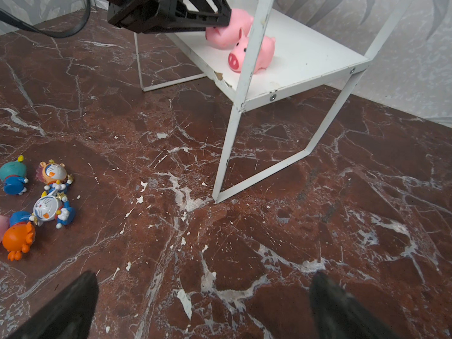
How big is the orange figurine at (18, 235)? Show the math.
True span ≈ 3.2 cm
Opposite edges: (14, 225), (25, 253)
Span in the image = sqrt((25 - 14)^2 + (253 - 225)^2) = 30 px
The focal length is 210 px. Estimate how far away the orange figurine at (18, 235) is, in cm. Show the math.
Distance from the camera = focal length * true span / span in the image = 210 * 3.2 / 30 = 22.4 cm
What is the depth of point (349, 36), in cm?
49.9
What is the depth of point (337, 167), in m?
0.371
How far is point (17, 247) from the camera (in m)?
0.231
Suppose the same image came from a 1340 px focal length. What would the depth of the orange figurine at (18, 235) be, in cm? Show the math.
Distance from the camera = focal length * true span / span in the image = 1340 * 3.2 / 30 = 142.9 cm
